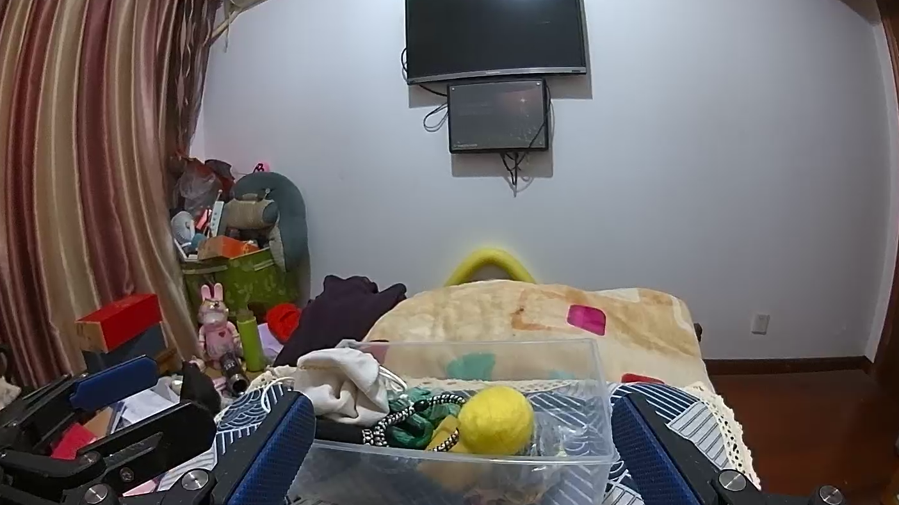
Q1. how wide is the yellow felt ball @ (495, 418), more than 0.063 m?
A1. No

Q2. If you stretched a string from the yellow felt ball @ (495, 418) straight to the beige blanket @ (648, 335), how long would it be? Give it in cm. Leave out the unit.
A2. 66.0

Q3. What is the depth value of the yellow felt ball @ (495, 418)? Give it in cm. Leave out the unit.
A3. 22.8

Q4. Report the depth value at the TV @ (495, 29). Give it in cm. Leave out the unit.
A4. 131.4

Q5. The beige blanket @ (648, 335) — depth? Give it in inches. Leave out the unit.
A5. 30.3

